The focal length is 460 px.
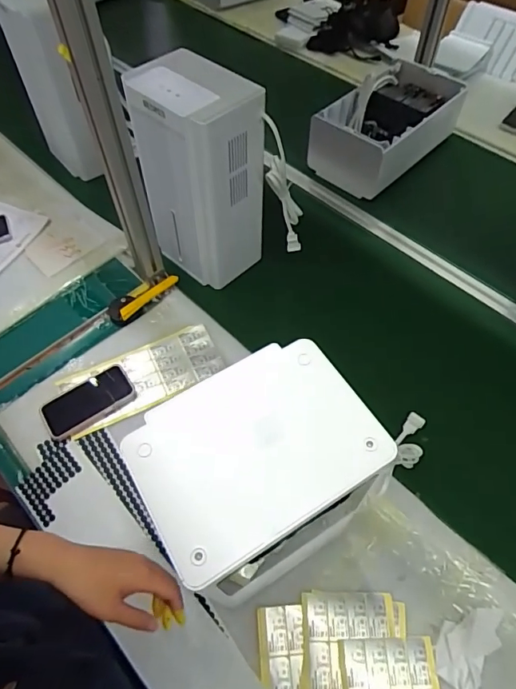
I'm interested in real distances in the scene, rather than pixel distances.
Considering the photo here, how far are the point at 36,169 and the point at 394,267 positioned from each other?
0.890 meters

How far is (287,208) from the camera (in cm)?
85.1

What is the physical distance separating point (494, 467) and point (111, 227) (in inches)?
35.94

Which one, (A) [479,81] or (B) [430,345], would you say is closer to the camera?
(B) [430,345]

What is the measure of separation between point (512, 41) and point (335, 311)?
1.057 metres

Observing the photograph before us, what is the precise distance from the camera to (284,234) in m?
0.894

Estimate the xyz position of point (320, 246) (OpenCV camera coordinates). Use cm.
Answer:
(12.7, -19.8, 93.6)

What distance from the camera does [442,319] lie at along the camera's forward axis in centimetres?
87.4

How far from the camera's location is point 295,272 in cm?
92.9

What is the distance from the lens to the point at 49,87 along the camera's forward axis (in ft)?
3.134

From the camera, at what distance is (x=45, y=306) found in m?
0.904

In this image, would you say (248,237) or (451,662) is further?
(248,237)

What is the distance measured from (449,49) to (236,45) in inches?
27.78

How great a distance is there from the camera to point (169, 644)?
59.8cm

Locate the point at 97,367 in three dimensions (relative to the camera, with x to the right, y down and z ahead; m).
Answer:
(-0.285, 0.040, 0.819)

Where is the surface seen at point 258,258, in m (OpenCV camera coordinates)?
(0.001, -0.173, 0.934)

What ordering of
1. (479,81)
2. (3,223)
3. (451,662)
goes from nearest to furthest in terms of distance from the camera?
1. (451,662)
2. (3,223)
3. (479,81)

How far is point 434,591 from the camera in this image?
620mm

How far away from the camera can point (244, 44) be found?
1578 millimetres

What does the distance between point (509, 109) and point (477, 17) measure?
33.3 cm

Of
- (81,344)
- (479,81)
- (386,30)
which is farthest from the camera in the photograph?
(386,30)

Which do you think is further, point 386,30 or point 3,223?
point 386,30

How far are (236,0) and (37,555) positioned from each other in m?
1.859
